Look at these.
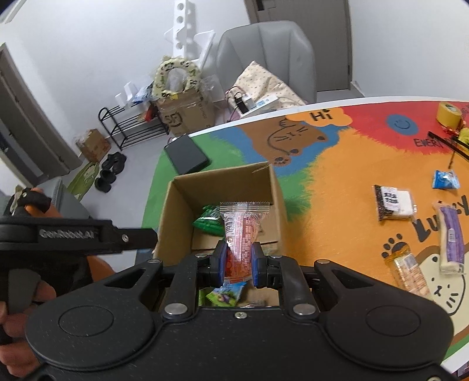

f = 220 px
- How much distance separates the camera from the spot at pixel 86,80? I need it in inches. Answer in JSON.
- {"estimate_in": 63.5}
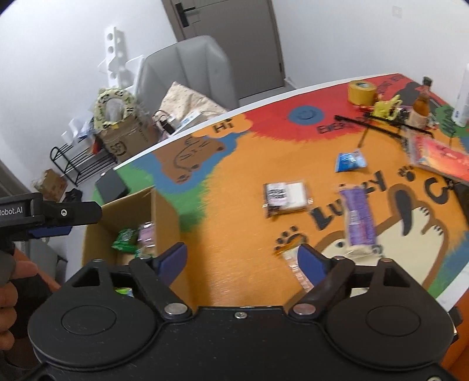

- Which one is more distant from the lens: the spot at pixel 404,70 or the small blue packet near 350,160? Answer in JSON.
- {"estimate": "spot at pixel 404,70"}
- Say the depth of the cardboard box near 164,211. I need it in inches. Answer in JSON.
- {"estimate_in": 13.5}
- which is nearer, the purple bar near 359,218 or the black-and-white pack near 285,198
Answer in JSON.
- {"estimate": "purple bar"}
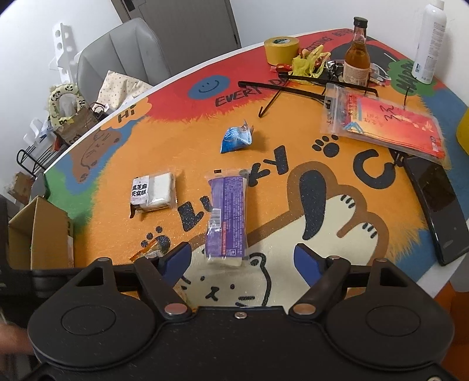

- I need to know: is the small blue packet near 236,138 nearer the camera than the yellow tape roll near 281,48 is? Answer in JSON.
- {"estimate": true}
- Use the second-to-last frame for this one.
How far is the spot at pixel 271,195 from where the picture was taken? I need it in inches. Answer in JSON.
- {"estimate_in": 14.4}
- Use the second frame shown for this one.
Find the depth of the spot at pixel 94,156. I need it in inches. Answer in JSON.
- {"estimate_in": 72.8}
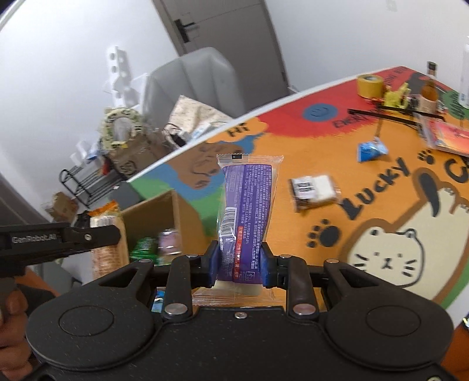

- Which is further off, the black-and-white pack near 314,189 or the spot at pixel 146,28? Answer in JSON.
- {"estimate": "spot at pixel 146,28"}
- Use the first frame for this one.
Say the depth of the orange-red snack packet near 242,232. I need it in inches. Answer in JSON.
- {"estimate_in": 5.6}
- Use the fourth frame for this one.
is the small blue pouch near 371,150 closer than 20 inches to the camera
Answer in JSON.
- {"estimate": true}
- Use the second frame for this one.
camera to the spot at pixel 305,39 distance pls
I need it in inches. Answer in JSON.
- {"estimate_in": 49.7}
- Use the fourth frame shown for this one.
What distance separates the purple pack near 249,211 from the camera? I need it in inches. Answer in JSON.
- {"estimate_in": 5.8}
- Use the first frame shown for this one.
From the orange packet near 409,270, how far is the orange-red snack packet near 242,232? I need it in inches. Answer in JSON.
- {"estimate_in": 10.5}
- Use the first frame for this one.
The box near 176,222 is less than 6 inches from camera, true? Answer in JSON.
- {"estimate": false}
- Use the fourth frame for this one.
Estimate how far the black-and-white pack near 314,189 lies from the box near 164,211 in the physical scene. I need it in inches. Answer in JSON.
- {"estimate_in": 9.8}
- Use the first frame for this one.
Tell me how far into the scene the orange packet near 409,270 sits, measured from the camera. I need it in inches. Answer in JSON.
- {"estimate_in": 9.0}
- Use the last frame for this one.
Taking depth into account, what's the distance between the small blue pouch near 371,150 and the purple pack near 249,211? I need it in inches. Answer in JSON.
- {"estimate_in": 12.8}
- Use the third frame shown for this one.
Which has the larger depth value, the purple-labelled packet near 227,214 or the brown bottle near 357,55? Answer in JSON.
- {"estimate": "brown bottle"}
